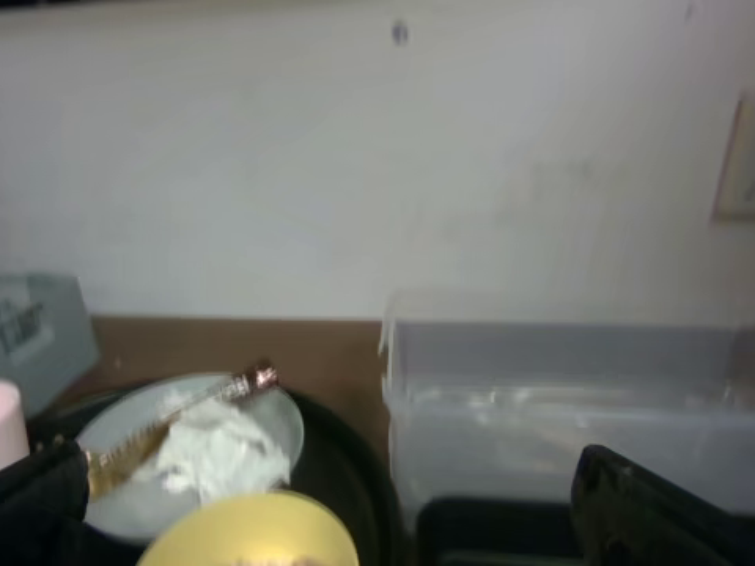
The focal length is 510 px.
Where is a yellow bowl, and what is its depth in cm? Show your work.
Location: (266, 529)
Edges: (170, 529), (345, 529)
Apparent span = 345 - 170 = 175 px
Real span: about 10.2 cm
Distance from the camera = focal length * real span / apparent span = 510 * 10.2 / 175 = 29.7 cm
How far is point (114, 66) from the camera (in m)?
0.590
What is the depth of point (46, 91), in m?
0.613
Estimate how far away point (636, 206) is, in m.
0.560
